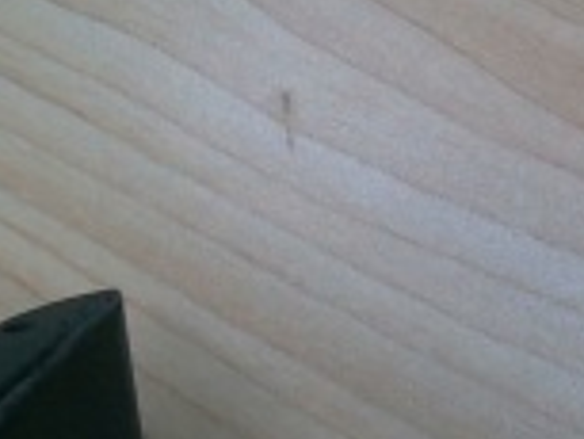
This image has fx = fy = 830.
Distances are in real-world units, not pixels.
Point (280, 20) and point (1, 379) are 9.4 centimeters apart.
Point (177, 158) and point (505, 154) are 5.7 centimeters apart.
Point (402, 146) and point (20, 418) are 8.2 centimeters apart.
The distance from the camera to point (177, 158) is 15.1 centimeters.
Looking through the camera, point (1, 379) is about 8.1 centimeters away.
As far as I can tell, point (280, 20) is 15.6 centimeters from the camera.
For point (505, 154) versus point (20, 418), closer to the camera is point (20, 418).
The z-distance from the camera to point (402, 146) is 14.3 centimeters.
